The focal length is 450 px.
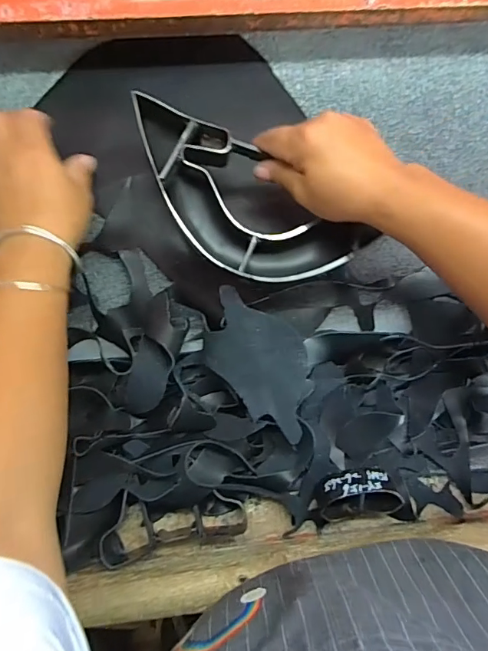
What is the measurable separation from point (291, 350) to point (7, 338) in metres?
0.236

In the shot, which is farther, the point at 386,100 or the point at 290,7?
the point at 386,100

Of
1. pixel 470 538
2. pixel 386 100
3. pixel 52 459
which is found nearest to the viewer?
pixel 52 459

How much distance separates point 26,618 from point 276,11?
0.494m

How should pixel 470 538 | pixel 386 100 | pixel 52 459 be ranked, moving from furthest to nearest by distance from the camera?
pixel 386 100, pixel 470 538, pixel 52 459

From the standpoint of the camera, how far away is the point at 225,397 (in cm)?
44.0

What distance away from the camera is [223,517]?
0.437m

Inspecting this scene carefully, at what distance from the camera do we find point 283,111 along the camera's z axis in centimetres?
46.8

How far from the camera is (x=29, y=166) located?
0.364 metres

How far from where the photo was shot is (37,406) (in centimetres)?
32.6

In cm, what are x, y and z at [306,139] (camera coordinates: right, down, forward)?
(4.7, -13.9, 34.0)

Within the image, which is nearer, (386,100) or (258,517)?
(258,517)

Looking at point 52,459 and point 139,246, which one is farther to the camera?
point 139,246

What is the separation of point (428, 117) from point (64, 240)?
392mm

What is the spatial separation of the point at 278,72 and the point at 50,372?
37.9 cm

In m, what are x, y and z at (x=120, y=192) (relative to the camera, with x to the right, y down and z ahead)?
(-0.123, -0.132, 0.459)

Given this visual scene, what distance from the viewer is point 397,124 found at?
48.2 centimetres

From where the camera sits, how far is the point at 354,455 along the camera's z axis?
17.26 inches

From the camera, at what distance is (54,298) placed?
1.152 ft

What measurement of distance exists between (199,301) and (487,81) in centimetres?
39.5

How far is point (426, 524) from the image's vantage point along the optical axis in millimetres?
435

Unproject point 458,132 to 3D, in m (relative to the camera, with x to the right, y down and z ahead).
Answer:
(0.230, -0.206, 0.483)

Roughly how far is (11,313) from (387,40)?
46.7 centimetres
